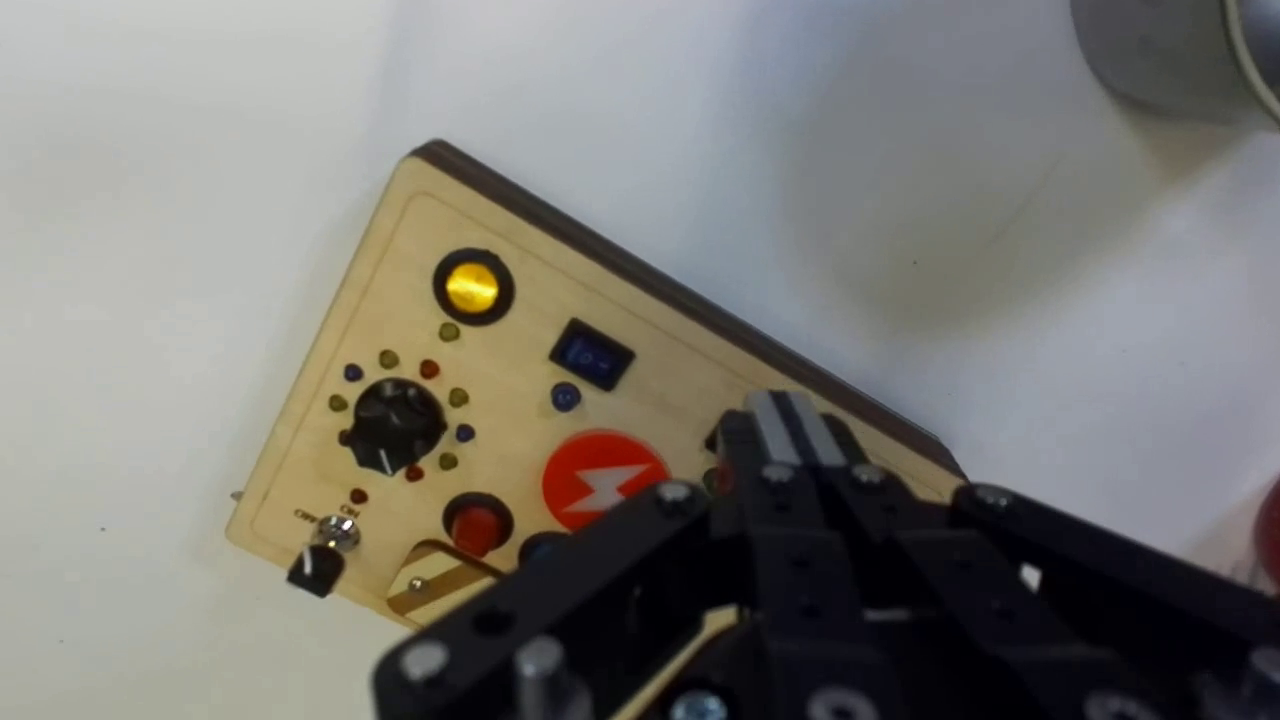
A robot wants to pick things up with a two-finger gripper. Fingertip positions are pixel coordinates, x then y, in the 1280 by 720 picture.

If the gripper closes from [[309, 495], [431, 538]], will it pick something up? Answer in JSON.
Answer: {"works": false, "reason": "slips"}

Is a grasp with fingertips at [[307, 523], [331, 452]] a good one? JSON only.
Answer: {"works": false, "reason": "finger_hits_object"}

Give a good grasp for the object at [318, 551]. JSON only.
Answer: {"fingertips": [[272, 527], [392, 567]]}

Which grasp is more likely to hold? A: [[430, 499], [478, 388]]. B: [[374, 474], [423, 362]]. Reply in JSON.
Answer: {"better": "B", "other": "slips"}

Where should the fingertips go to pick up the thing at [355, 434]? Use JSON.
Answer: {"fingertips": [[326, 359], [467, 477]]}

